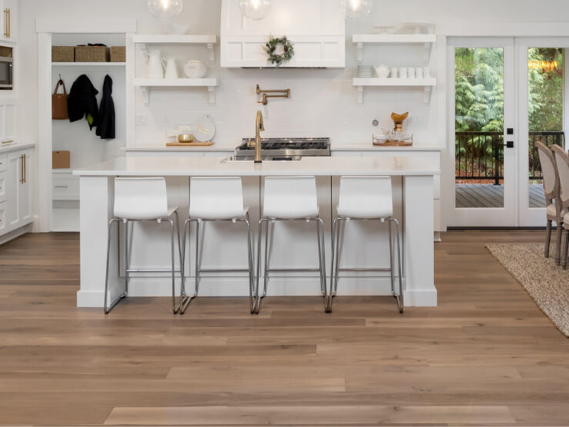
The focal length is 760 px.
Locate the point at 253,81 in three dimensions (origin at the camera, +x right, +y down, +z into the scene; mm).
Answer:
(-310, -1311, 7507)

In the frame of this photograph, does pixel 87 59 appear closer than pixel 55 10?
No

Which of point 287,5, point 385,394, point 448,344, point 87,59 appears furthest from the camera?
point 87,59

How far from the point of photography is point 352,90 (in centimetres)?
747

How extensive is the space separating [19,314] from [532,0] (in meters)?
5.58

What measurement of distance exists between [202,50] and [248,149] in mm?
1205

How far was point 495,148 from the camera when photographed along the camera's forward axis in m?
7.59

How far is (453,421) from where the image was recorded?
290 cm

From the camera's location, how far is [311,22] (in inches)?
275

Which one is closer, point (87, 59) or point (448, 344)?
point (448, 344)

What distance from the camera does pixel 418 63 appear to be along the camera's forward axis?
7429 mm

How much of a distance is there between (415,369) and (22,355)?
1.92 metres

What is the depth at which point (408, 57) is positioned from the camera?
7.42m

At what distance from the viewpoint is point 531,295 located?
4837 millimetres

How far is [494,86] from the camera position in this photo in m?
7.52

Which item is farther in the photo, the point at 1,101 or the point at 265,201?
the point at 1,101

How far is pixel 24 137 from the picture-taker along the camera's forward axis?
7520 millimetres

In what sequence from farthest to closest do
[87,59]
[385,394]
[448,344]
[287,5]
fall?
[87,59] > [287,5] > [448,344] > [385,394]

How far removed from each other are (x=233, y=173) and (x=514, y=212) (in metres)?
4.08

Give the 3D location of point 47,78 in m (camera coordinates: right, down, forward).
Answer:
(-2.30, -1.31, 7.48)

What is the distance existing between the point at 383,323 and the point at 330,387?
3.52ft

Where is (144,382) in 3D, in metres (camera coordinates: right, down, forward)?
(-0.62, 0.75, 3.39)

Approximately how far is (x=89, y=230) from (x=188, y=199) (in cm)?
66
